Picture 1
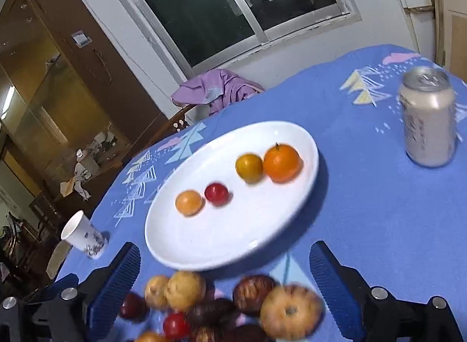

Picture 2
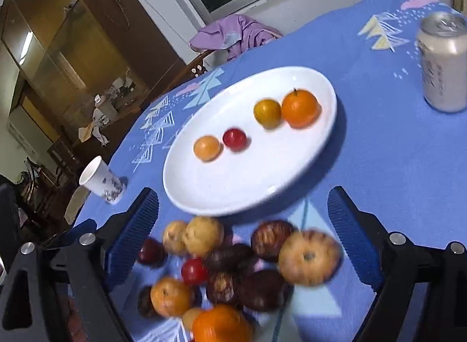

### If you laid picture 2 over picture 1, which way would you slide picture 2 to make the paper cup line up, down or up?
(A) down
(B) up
(A)

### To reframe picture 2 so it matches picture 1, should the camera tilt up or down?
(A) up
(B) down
(A)

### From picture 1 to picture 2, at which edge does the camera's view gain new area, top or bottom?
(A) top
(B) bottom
(B)

